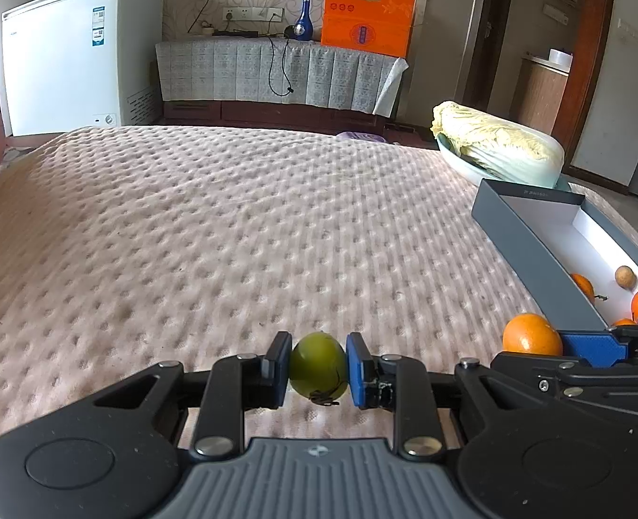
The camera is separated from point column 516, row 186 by 328 millimetres.
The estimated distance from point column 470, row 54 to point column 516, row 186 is 1924 millimetres.
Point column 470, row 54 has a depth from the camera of 1710 millimetres.
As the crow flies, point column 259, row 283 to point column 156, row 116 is 1983 millimetres.
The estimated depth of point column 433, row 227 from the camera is 315 millimetres.
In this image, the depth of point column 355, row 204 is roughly 333 millimetres.
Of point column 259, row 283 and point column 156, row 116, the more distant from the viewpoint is point column 156, row 116.
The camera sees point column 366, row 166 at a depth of 406 millimetres.
